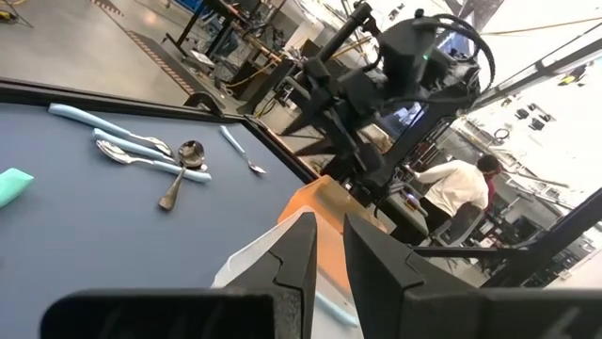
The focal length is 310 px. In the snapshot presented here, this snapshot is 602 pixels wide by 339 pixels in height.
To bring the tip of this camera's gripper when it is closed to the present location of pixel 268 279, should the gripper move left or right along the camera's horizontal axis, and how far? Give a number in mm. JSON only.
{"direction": "left", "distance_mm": 17}

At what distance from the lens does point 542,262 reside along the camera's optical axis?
644mm

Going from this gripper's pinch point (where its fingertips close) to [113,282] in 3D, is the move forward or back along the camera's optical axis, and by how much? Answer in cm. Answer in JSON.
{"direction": "forward", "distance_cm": 13.7}

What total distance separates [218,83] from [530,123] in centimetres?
361.7

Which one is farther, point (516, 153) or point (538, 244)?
point (516, 153)

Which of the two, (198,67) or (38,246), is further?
(198,67)

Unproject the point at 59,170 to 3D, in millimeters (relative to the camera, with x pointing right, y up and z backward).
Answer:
(-240, 2, -297)

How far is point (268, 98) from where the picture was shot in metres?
3.065

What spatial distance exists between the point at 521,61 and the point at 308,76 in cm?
324.4

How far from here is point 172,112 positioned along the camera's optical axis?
551mm

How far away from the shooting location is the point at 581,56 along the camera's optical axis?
2128mm

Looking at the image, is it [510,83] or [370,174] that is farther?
[510,83]

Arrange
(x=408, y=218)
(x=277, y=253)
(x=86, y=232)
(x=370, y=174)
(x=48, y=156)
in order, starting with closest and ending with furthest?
1. (x=277, y=253)
2. (x=86, y=232)
3. (x=48, y=156)
4. (x=370, y=174)
5. (x=408, y=218)

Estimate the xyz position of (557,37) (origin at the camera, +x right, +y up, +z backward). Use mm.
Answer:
(2256, 1204, -2680)

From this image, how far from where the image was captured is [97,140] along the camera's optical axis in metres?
0.363

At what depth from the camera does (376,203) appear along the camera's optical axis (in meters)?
0.738

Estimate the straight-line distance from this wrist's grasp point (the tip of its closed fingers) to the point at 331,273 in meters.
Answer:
0.396

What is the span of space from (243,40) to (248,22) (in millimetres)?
218

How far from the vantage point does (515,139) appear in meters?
3.503

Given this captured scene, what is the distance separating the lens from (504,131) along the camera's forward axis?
3.529 m

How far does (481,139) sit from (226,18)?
10.843 feet

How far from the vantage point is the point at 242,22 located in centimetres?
351.0

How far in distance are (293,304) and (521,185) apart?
430.8 cm

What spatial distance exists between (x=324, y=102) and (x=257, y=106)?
2774mm

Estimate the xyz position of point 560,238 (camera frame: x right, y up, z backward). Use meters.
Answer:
(0.539, -0.139, -0.633)

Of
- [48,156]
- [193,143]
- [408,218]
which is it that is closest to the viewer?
[48,156]

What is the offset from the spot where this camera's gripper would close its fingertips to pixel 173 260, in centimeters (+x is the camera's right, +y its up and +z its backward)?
(-14.1, -6.9, -19.6)
